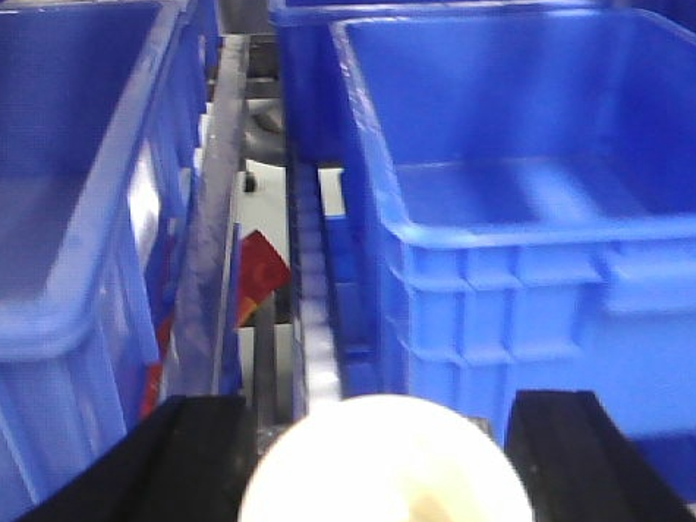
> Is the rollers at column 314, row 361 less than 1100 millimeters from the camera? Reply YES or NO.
YES
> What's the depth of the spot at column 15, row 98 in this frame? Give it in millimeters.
It's roughly 672 millimeters from the lens.
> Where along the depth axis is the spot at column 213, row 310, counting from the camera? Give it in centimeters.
It's roughly 53.0 centimeters from the lens.
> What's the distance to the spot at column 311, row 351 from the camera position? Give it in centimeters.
Around 55.7 centimeters.
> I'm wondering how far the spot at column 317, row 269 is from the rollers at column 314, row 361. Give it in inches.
I get 3.5 inches.
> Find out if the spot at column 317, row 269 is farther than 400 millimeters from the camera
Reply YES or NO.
YES
